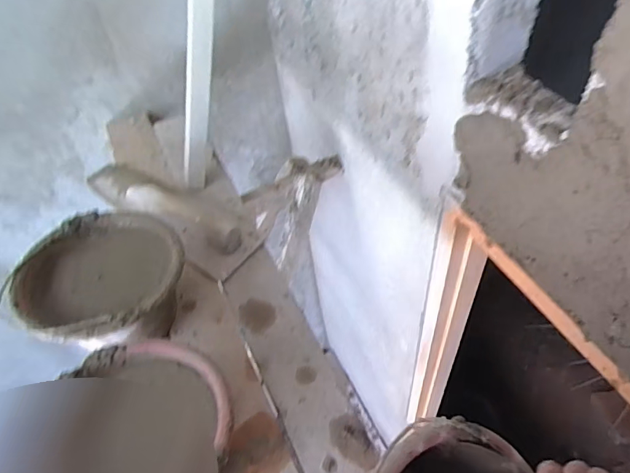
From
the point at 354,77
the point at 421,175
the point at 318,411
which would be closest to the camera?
the point at 318,411

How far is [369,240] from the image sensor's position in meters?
1.359

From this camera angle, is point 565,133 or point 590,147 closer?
point 590,147

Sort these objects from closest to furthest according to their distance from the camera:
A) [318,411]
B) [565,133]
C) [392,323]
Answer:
[565,133] → [318,411] → [392,323]

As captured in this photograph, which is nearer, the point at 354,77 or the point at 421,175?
the point at 421,175

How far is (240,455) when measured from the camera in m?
0.726

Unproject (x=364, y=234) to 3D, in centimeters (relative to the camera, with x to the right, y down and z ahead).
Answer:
(14.9, -0.7, 136.8)

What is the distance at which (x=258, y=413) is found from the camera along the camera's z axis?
0.763 m

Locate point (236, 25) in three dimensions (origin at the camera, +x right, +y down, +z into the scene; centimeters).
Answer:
(-21.2, -58.1, 131.2)

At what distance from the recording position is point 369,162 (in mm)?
1081

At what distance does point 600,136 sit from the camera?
46.3cm

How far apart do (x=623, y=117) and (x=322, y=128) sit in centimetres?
93.9

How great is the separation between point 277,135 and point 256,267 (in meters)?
0.822

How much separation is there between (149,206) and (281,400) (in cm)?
59.5

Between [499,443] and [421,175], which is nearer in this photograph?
[499,443]

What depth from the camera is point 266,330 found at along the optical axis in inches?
33.84

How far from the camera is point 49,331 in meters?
0.698

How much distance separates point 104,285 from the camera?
884 millimetres

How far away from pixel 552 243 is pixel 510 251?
10.3cm

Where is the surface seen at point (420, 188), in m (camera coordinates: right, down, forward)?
(0.207, -0.093, 0.891)

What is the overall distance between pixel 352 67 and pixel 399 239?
405 millimetres

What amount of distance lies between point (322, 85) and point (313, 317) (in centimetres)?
171.9

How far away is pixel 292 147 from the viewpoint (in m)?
1.699
